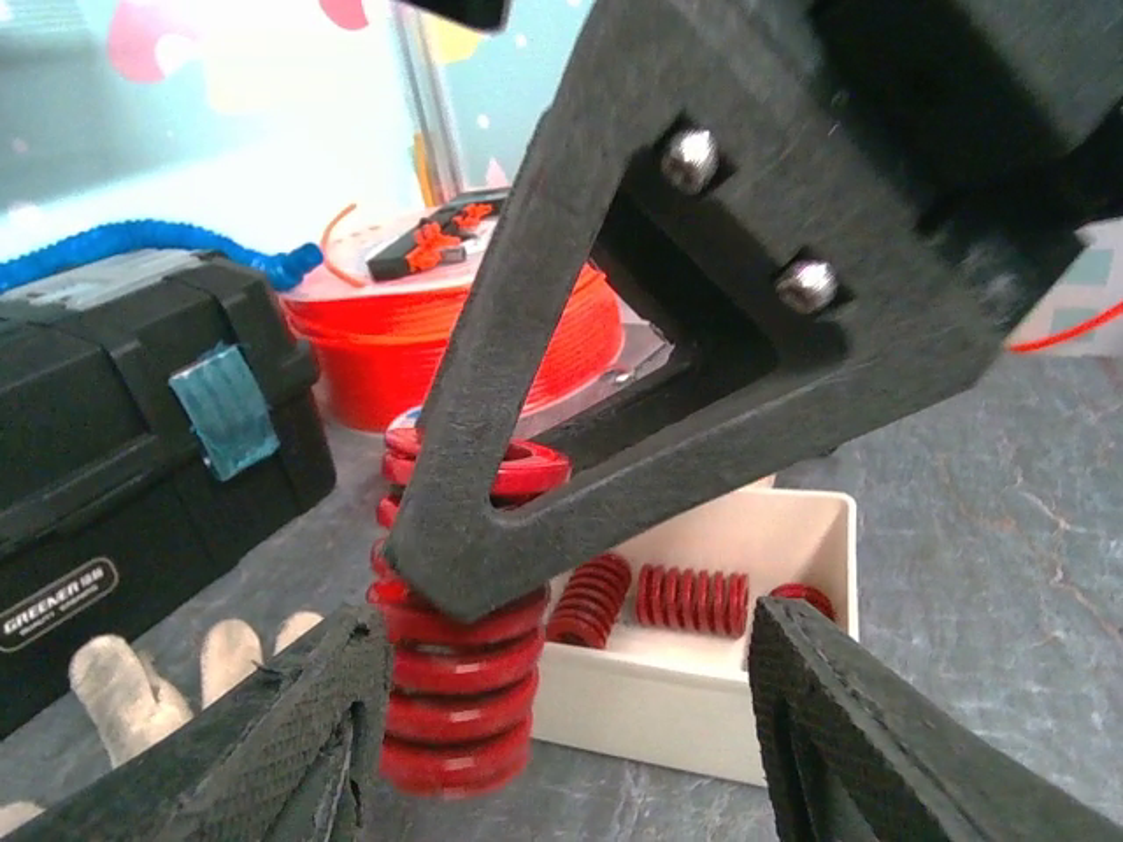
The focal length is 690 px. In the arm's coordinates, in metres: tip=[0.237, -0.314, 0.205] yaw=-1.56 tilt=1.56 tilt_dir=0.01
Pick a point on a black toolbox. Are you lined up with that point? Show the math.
Black toolbox: at (162, 430)
Spot straight below the gripper: below the image
Offset right in the image: about -0.259 m
Offset up in the image: about 0.283 m
Image right, in the arm's axes = (cos(yaw), sin(yaw)) = (cos(-1.56), sin(-1.56)) = (0.011, -1.000)
Image up, in the arm's axes = (-sin(yaw), cos(yaw)) = (1.000, 0.011)
Move = offset right * image right + offset up * image up = -0.259 * (0.011, -1.000) + 0.283 * (1.000, 0.011) = (0.280, 0.262) m
Goal = tip + move = (0.237, -0.314) + (0.280, 0.262) = (0.517, -0.052) m
Distance to move = sqrt(0.280^2 + 0.262^2) = 0.383 m
Lined up (within 0.02 m)? 0.383 >= 0.02, so no
